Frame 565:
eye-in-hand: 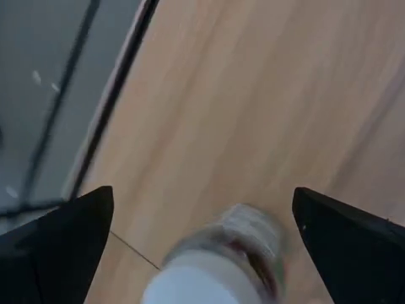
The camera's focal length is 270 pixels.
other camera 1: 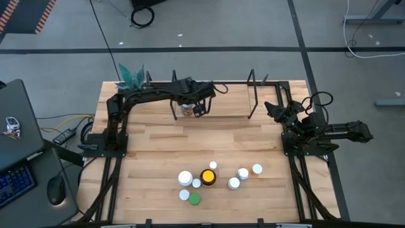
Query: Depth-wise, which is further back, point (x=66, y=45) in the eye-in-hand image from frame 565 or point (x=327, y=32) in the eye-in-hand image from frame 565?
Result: point (x=66, y=45) in the eye-in-hand image from frame 565
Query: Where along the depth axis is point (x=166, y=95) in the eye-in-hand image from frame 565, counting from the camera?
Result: roughly 238 mm
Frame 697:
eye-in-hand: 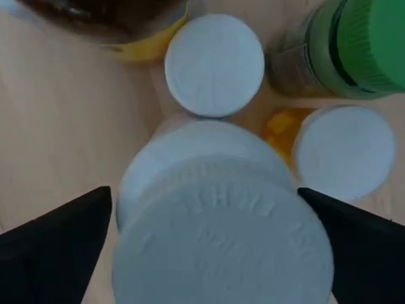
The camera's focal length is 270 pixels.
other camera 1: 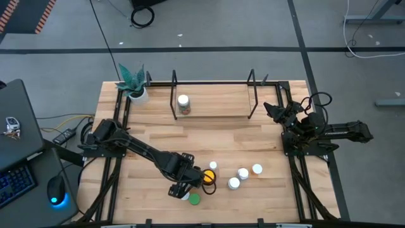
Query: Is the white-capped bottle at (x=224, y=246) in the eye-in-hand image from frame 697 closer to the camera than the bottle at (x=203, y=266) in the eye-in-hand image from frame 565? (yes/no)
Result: yes
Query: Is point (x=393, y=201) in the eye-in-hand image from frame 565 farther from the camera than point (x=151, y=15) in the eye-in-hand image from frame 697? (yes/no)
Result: yes
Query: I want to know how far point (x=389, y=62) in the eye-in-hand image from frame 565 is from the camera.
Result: roughly 183 mm
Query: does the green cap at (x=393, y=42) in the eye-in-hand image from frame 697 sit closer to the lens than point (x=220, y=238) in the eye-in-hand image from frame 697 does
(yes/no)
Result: no
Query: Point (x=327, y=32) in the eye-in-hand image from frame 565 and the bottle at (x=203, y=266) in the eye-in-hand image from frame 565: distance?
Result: roughly 176 mm
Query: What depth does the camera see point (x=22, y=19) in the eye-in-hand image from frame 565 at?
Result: roughly 1553 mm
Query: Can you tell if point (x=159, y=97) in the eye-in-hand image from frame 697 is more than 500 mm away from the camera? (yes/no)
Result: no
